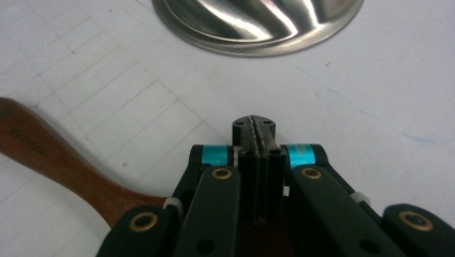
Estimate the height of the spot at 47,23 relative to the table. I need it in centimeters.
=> 0.0cm
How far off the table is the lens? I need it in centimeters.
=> 10.5cm
